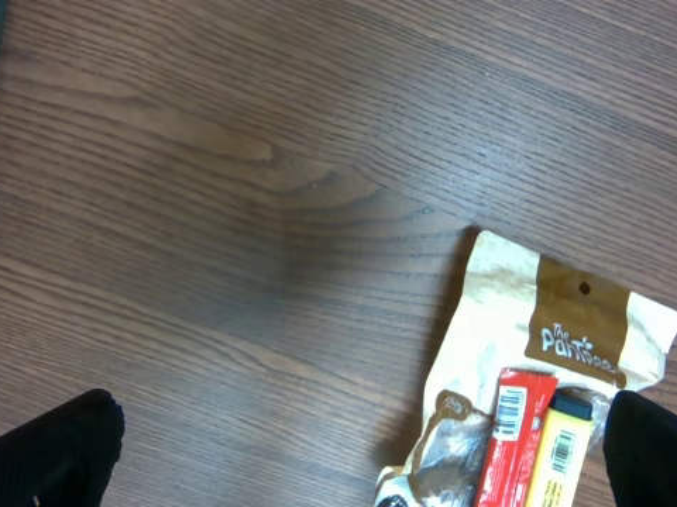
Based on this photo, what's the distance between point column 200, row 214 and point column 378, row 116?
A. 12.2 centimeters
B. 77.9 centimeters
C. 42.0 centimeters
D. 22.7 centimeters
A
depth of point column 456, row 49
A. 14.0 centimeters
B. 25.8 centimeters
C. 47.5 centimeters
B
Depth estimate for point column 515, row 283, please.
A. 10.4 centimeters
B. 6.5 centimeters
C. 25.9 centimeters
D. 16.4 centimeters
C
